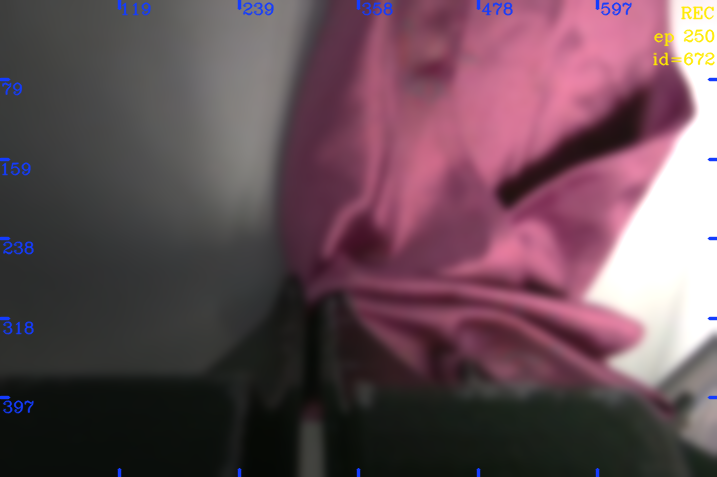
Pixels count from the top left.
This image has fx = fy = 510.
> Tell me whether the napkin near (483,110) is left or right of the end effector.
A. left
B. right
B.
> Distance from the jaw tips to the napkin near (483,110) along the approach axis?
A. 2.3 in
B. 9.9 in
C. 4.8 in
A.
